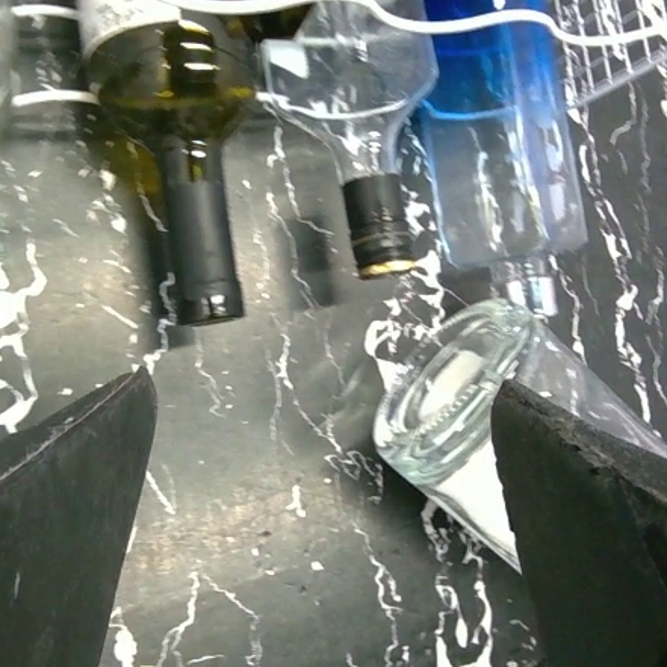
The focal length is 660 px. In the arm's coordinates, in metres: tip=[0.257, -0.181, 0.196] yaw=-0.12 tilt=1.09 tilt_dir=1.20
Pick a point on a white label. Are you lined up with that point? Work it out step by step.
White label: pixel (115, 9)
Going straight down, the gripper lands at: (158, 401)
Error right in the image ~ -0.038 m
Error up in the image ~ 0.150 m
Image right, in the arm's axes = (cos(yaw), sin(yaw)) = (cos(-0.12), sin(-0.12)) = (0.993, -0.120)
Image up, in the arm's axes = (-sin(yaw), cos(yaw)) = (0.120, 0.993)
Move = error right * image right + error up * image up = -0.038 * (0.993, -0.120) + 0.150 * (0.120, 0.993) = (-0.020, 0.154) m
New position = tip + move = (0.257, -0.181) + (-0.020, 0.154) = (0.237, -0.027) m
Distance to move = sqrt((-0.020)**2 + 0.154**2) = 0.155 m
Lined up (within 0.02 m)? 0.155 >= 0.02, so no
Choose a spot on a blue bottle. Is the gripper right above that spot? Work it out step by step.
Blue bottle: pixel (493, 111)
Going straight down, the gripper lands at: (158, 401)
Error right in the image ~ 0.147 m
Error up in the image ~ 0.147 m
Image right, in the arm's axes = (cos(yaw), sin(yaw)) = (cos(-0.12), sin(-0.12)) = (0.993, -0.120)
Image up, in the arm's axes = (-sin(yaw), cos(yaw)) = (0.120, 0.993)
Move = error right * image right + error up * image up = 0.147 * (0.993, -0.120) + 0.147 * (0.120, 0.993) = (0.164, 0.128) m
New position = tip + move = (0.257, -0.181) + (0.164, 0.128) = (0.421, -0.053) m
Distance to move = sqrt(0.164**2 + 0.128**2) = 0.208 m
Lined up (within 0.02 m)? 0.208 >= 0.02, so no
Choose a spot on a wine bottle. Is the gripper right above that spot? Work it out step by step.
Wine bottle: pixel (164, 55)
Going straight down, the gripper lands at: (158, 401)
Error right in the image ~ -0.018 m
Error up in the image ~ 0.136 m
Image right, in the arm's axes = (cos(yaw), sin(yaw)) = (cos(-0.12), sin(-0.12)) = (0.993, -0.120)
Image up, in the arm's axes = (-sin(yaw), cos(yaw)) = (0.120, 0.993)
Move = error right * image right + error up * image up = -0.018 * (0.993, -0.120) + 0.136 * (0.120, 0.993) = (-0.002, 0.137) m
New position = tip + move = (0.257, -0.181) + (-0.002, 0.137) = (0.255, -0.044) m
Distance to move = sqrt((-0.002)**2 + 0.137**2) = 0.137 m
Lined up (within 0.02 m)? 0.137 >= 0.02, so no
